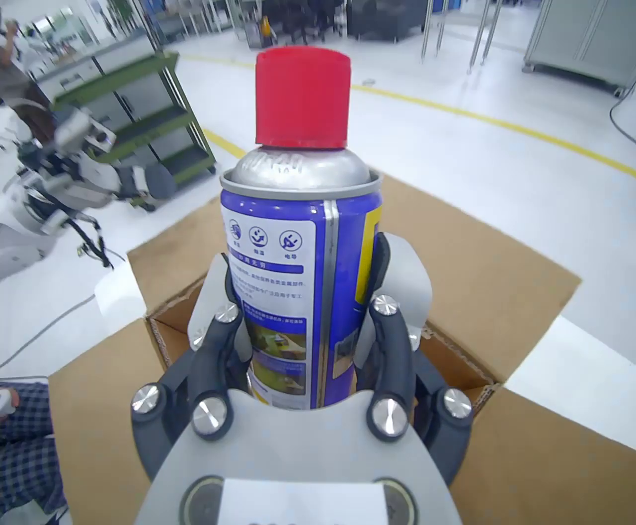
**Who's farther from the camera here, the can at [297, 238] or the surface at [516, 70]?**
surface at [516, 70]

**What distance separates the surface at [365, 85] from the camera? (in centimeters) A rough figure will do.**
238

**What's the range from the camera to the surface at [42, 253]? (in centimeters) A rough figure will do.**
31

